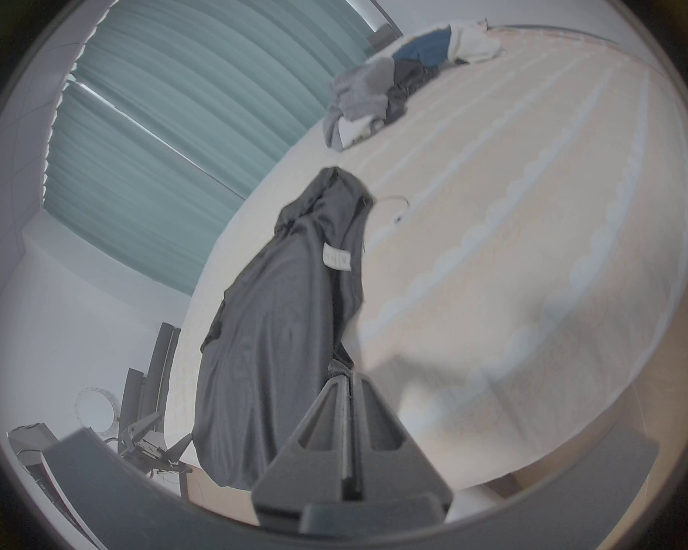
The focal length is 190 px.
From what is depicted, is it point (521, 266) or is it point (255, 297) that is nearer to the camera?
point (521, 266)

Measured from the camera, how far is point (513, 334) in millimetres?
85

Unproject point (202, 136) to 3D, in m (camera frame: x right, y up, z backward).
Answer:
(-1.078, 1.064, -1.054)

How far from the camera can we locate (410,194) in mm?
188

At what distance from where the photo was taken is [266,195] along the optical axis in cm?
71.1

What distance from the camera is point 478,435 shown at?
72 mm

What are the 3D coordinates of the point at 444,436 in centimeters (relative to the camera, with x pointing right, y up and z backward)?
(5.9, -9.4, -8.2)

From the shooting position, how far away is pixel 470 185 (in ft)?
0.470

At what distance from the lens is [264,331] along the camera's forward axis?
0.242 m

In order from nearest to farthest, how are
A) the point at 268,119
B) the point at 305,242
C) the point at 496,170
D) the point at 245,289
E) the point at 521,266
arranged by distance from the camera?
1. the point at 521,266
2. the point at 496,170
3. the point at 305,242
4. the point at 245,289
5. the point at 268,119

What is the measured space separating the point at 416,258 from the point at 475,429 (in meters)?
0.126

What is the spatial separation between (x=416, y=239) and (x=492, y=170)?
0.099 metres

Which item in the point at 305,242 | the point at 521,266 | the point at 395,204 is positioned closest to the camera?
the point at 521,266

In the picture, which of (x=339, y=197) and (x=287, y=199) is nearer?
(x=339, y=197)

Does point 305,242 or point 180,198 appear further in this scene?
point 180,198

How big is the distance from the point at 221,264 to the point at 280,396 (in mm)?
696

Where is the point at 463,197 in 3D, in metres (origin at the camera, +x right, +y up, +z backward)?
(0.104, 0.068, -0.145)

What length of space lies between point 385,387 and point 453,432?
53 millimetres

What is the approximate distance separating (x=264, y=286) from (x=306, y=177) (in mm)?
304

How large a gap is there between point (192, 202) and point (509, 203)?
2.047 m

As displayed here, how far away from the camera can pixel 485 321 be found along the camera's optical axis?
3.89 inches

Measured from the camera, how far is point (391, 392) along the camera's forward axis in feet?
0.380

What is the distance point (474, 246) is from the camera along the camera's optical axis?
12.2cm
